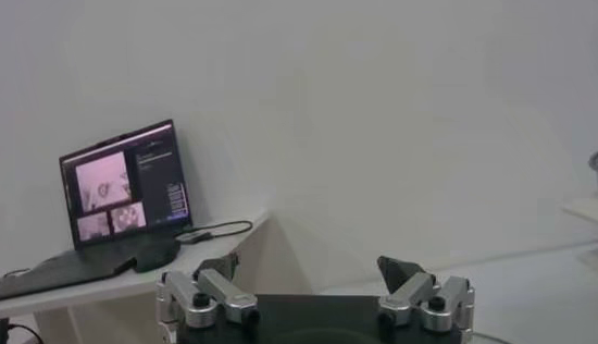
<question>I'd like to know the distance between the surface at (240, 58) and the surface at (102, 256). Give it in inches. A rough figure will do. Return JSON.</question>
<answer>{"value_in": 20}</answer>
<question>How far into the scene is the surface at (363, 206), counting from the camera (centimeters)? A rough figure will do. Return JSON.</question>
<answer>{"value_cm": 76}</answer>
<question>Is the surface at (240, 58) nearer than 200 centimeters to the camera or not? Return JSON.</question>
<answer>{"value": true}</answer>
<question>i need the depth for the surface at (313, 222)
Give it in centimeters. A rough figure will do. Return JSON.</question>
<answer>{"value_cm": 80}</answer>
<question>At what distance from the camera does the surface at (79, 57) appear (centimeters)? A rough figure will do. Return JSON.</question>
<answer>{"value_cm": 92}</answer>
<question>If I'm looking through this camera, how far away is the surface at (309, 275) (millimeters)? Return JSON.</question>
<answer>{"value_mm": 814}</answer>
